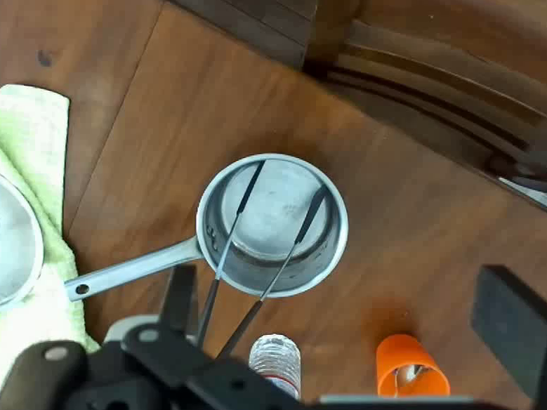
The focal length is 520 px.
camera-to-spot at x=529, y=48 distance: 39 centimeters.
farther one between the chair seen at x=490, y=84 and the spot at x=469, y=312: The spot at x=469, y=312.
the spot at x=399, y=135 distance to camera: 58 centimeters.
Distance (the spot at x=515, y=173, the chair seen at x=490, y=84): 33 centimeters.
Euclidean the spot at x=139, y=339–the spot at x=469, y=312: 59 centimeters.
